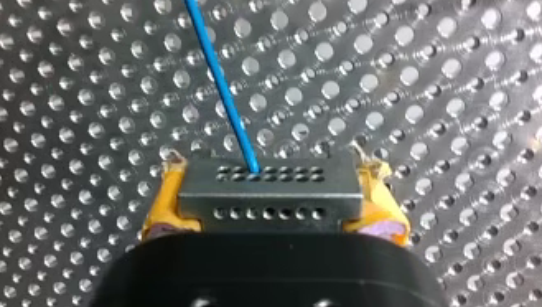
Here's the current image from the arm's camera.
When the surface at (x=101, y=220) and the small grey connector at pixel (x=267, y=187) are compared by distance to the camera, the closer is the small grey connector at pixel (x=267, y=187).
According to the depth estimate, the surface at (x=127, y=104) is 29 cm from the camera.
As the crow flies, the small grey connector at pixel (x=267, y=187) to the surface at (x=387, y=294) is 4 cm.
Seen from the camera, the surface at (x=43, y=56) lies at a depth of 29 cm.
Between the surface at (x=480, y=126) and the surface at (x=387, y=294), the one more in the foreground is the surface at (x=387, y=294).
